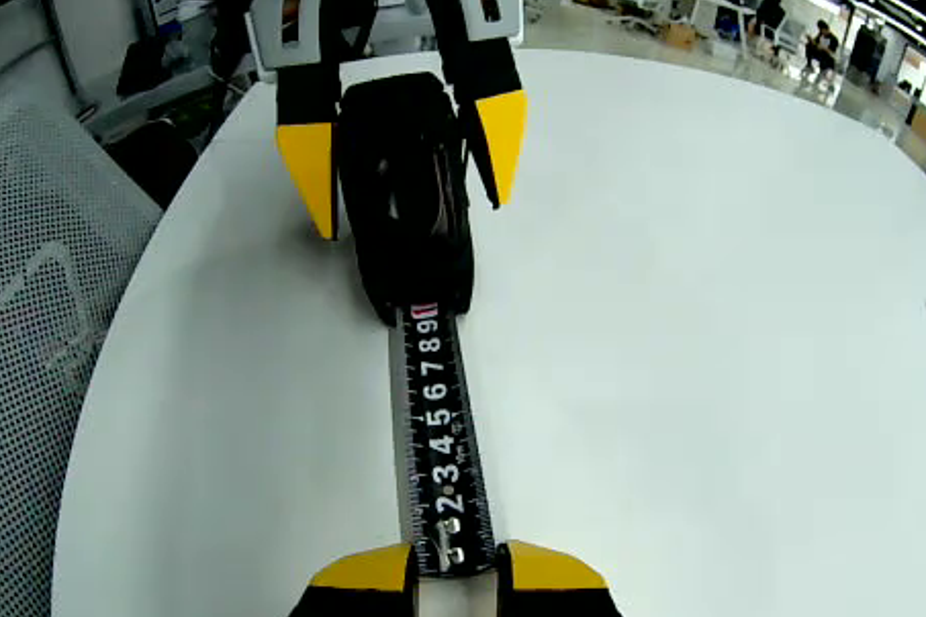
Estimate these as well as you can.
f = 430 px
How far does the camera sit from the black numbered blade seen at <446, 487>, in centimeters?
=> 12.8
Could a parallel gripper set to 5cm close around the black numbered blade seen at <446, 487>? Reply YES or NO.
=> YES
